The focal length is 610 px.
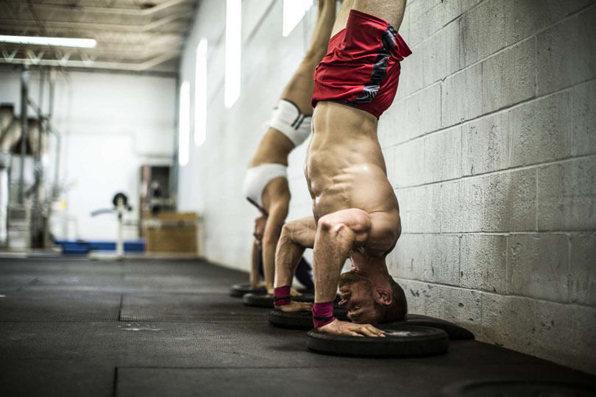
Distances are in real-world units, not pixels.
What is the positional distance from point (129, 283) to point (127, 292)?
1.03 m

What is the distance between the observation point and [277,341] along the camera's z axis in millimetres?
2850

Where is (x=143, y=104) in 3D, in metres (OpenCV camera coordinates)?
(-4.86, -2.96, 19.34)

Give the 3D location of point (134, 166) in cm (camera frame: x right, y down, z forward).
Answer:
(-512, -100, 1919)

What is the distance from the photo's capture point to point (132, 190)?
1898 cm

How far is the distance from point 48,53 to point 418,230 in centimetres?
1615

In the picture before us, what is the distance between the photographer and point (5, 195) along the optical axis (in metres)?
15.5

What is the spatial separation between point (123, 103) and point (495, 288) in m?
18.0

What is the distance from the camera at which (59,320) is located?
11.3 feet

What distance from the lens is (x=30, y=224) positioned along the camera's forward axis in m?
13.5

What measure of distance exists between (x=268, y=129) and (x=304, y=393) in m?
2.88

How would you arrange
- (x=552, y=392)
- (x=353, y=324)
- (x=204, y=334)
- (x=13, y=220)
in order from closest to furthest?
1. (x=552, y=392)
2. (x=353, y=324)
3. (x=204, y=334)
4. (x=13, y=220)

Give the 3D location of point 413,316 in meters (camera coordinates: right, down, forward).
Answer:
(0.59, 0.60, 3.12)

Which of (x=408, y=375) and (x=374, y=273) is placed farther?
(x=374, y=273)

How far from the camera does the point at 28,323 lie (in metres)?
3.32

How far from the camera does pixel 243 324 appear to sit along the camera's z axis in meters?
3.44

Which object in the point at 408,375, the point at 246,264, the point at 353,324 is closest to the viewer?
the point at 408,375

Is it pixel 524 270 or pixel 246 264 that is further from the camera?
pixel 246 264

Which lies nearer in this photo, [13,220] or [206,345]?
[206,345]

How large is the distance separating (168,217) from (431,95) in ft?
35.2

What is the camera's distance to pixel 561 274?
2.33 m

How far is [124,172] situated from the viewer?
19.1 metres

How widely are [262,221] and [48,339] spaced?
201 centimetres
